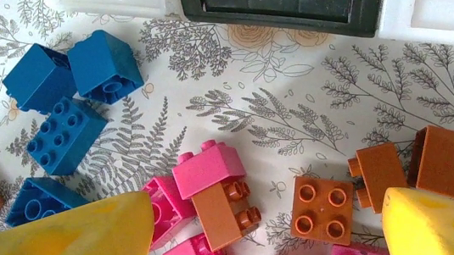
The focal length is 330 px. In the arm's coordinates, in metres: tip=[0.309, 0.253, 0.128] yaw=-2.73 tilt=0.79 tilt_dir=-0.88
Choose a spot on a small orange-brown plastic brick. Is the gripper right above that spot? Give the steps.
Small orange-brown plastic brick: pixel (322, 202)
Spot straight below the gripper: (311, 197)
Error right in the picture ~ 0.005 m
Error up in the picture ~ -0.002 m
Picture right, in the arm's axes = (cos(yaw), sin(yaw)) = (cos(-2.73), sin(-2.73)) = (-0.916, -0.400)
Picture up, in the arm's axes = (-sin(yaw), cos(yaw)) = (0.400, -0.916)
Move = error right * picture right + error up * picture up = 0.005 * (-0.916, -0.400) + (-0.002) * (0.400, -0.916) = (-0.005, 0.000) m
New position = tip + move = (0.309, 0.253) + (-0.005, 0.000) = (0.304, 0.253) m
Length of the move = sqrt((-0.005)**2 + 0.000**2) = 0.005 m
Lined up (within 0.02 m)? 0.005 < 0.02, so yes
